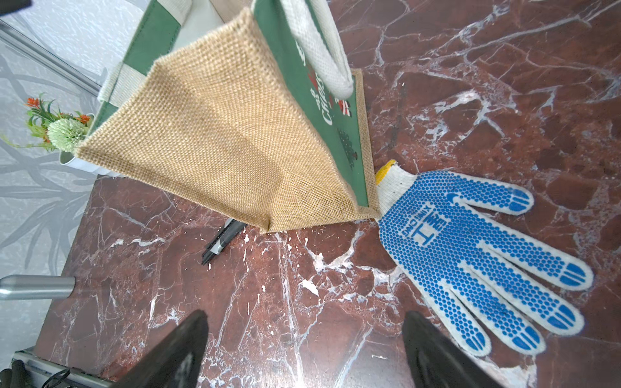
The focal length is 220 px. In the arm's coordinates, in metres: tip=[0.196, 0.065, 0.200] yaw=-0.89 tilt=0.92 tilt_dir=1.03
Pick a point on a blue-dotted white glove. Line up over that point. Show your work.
Blue-dotted white glove: pixel (460, 255)
Spot straight below the gripper: (372, 301)
Error right in the image ≈ 0.099 m
Error up in the image ≈ 0.046 m
Image right, in the arm's axes = (cos(yaw), sin(yaw)) = (cos(-0.89), sin(-0.89)) = (0.629, -0.777)
Image up, in the arm's axes = (-sin(yaw), cos(yaw)) = (0.777, 0.629)
Move = error right × image right + error up × image up = 0.099 × (0.629, -0.777) + 0.046 × (0.777, 0.629) = (0.098, -0.048) m
New position = tip + move = (0.196, 0.065) + (0.098, -0.048) = (0.294, 0.017) m
Length of the move = √(0.098² + (-0.048)²) = 0.109 m
Lined up already (within 0.02 m)? 0.109 ≥ 0.02, so no
